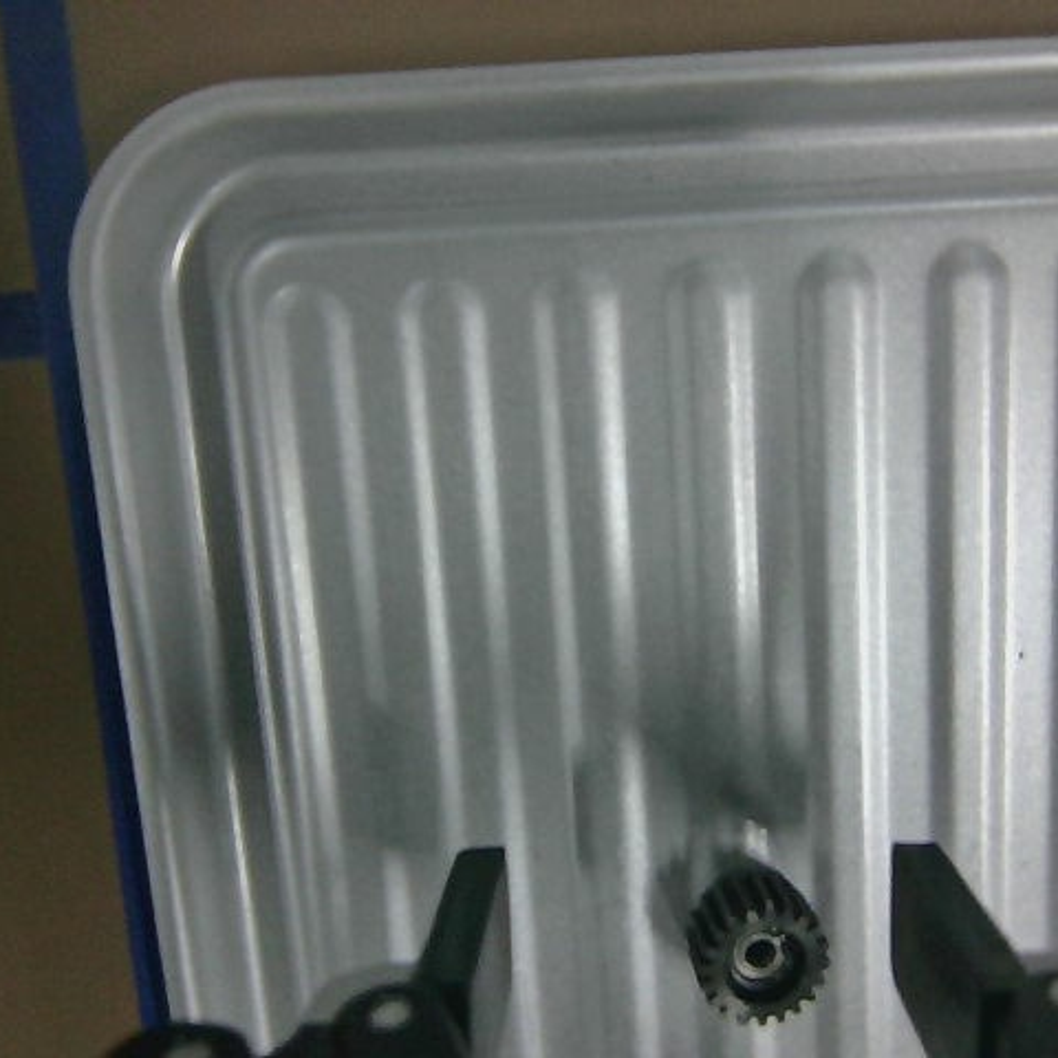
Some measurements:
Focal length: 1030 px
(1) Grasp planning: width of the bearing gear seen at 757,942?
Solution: 2.1cm.
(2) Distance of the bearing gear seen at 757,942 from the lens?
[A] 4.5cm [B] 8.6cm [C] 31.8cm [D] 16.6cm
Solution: D
